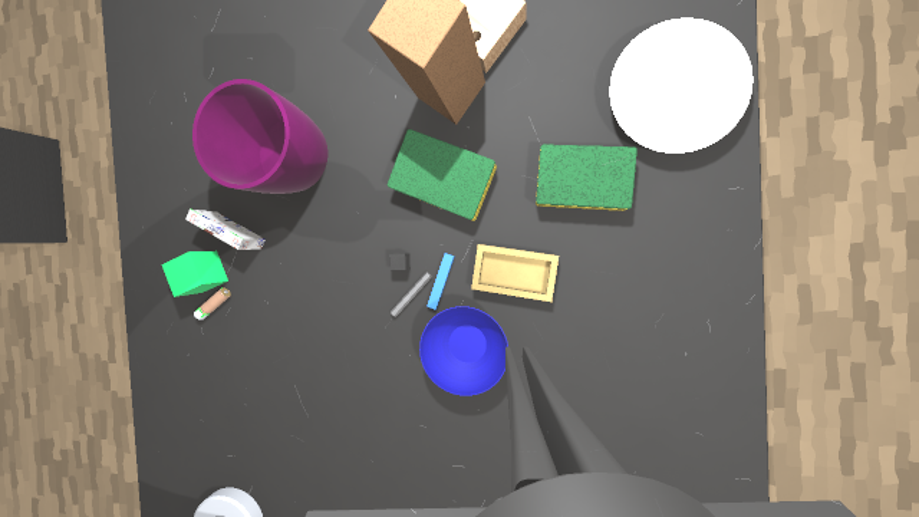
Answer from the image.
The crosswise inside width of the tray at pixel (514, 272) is 4 cm.
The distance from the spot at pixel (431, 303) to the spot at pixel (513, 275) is 10 cm.
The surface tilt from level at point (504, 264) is 0°.
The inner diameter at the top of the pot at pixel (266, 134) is 10 cm.
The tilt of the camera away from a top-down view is 10°.
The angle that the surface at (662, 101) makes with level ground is 0°.
